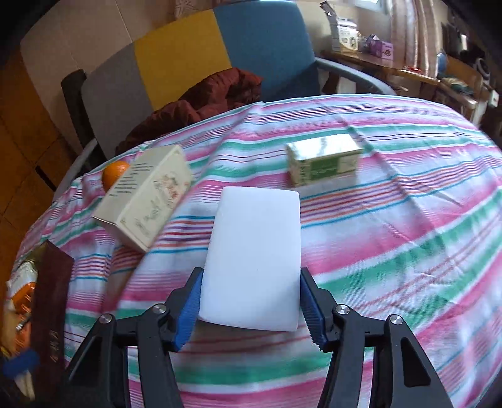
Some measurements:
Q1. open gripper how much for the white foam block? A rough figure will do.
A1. It's about 0.05 m across.

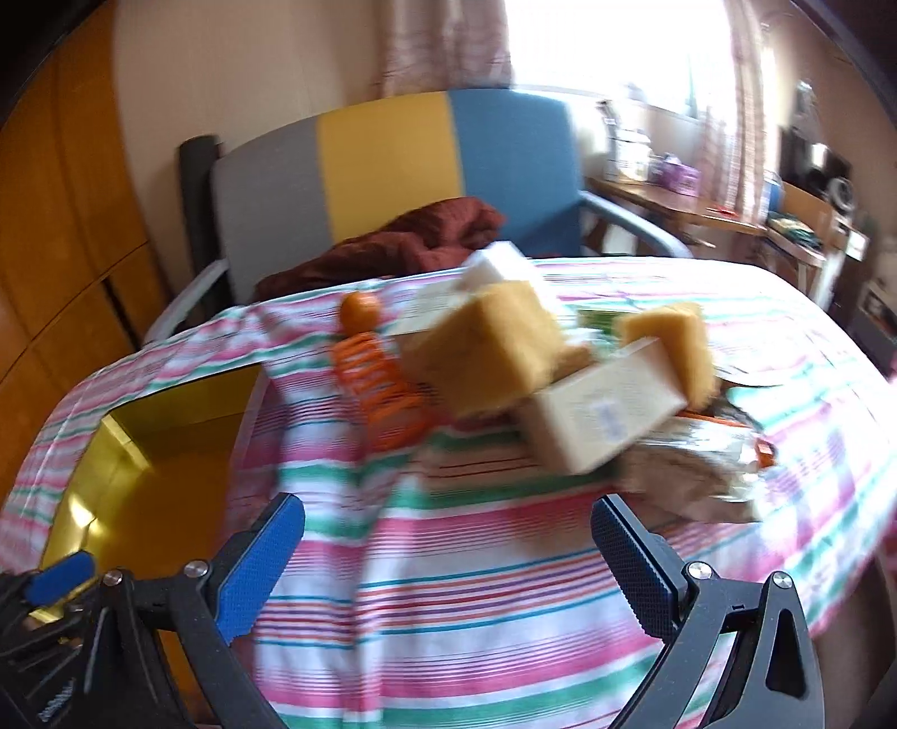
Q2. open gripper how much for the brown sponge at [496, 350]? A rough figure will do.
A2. It's about 0.06 m across.

